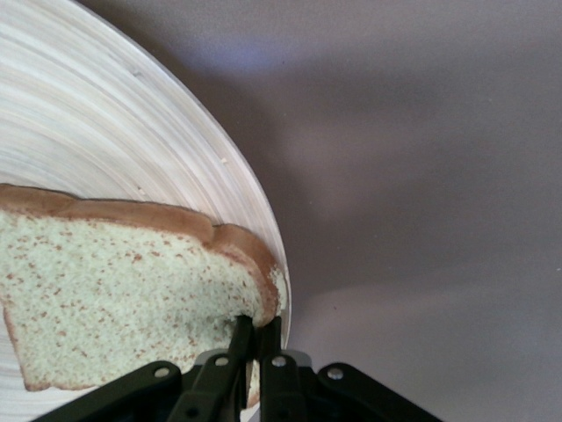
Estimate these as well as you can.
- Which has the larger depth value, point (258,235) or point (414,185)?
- point (414,185)
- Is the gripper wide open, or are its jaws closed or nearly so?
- Closed or nearly closed
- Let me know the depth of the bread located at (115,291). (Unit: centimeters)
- approx. 15.6 centimetres
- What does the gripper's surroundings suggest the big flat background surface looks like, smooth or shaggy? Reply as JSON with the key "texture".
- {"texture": "smooth"}
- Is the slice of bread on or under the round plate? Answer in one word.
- On
